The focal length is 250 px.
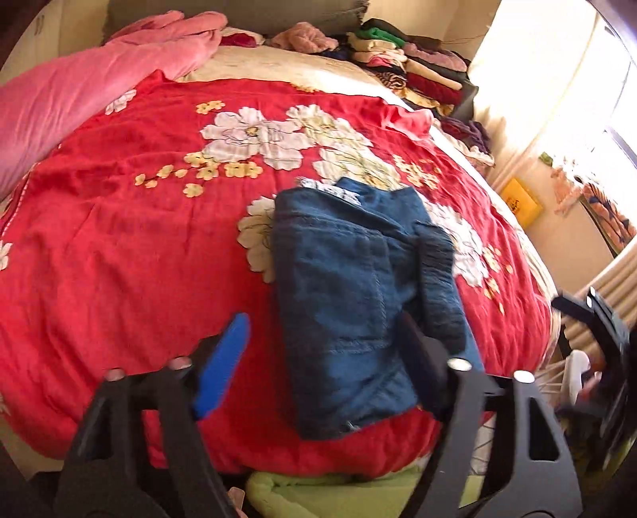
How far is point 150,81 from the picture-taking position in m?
0.365

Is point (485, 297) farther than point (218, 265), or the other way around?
point (485, 297)

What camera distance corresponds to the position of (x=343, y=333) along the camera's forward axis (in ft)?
0.470

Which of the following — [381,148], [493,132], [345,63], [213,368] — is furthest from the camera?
[493,132]

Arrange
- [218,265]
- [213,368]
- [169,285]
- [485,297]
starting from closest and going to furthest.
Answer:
[213,368], [169,285], [218,265], [485,297]

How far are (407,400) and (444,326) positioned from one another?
0.058 metres

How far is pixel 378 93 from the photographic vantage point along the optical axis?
836 mm

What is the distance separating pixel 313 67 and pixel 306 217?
110.8cm

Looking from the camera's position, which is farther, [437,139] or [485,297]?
[437,139]

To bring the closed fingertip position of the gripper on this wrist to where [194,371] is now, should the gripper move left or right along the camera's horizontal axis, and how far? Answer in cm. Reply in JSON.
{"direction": "left", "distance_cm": 4.0}

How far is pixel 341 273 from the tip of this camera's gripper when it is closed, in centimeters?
4.8

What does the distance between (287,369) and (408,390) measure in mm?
81

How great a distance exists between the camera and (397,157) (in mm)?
426

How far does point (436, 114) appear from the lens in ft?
4.812

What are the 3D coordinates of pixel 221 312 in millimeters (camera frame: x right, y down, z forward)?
(-71, 42, 168)

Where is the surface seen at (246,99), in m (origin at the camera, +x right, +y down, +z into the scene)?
(-0.123, -0.267, 0.350)

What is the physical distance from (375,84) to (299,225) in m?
1.167

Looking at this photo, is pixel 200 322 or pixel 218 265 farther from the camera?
pixel 218 265

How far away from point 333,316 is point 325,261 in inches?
1.63

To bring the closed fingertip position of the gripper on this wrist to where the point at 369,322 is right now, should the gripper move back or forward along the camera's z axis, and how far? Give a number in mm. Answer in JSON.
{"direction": "forward", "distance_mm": 23}

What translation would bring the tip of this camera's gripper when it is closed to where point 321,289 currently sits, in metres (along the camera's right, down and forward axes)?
(0.002, -0.012, 0.031)

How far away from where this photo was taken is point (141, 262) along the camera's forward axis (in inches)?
6.56

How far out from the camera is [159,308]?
6.00 inches

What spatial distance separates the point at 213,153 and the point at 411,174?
12.75 inches

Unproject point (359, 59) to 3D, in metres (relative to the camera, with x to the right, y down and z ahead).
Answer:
(0.291, -1.383, 1.326)

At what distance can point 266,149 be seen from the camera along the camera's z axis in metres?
0.298

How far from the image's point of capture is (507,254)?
326mm
